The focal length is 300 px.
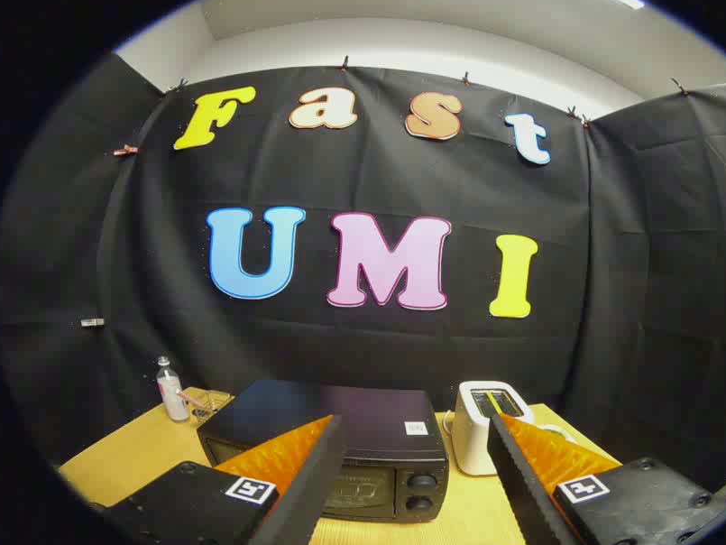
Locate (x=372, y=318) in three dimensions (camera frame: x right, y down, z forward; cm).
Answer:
(2.7, 15.1, 85.0)

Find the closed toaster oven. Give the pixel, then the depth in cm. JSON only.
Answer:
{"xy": [376, 433], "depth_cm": 31.7}

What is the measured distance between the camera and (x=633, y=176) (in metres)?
0.71

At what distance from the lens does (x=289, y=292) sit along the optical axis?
0.85 metres

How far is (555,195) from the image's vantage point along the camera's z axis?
89.2cm

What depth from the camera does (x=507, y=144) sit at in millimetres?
890

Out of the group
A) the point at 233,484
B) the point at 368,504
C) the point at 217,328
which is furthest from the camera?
the point at 217,328

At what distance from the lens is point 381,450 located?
277mm

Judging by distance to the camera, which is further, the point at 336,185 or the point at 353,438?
the point at 336,185

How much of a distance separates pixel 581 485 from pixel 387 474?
0.28 m

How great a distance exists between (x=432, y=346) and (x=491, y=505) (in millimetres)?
582

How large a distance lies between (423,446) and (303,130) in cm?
98.9

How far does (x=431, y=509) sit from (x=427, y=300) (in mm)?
670

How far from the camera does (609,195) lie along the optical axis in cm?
82.3

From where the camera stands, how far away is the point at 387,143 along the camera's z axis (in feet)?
2.83

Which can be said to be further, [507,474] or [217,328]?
[217,328]

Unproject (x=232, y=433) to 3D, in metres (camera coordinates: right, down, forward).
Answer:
(-0.178, 0.223, 0.295)

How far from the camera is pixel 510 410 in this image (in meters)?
0.43
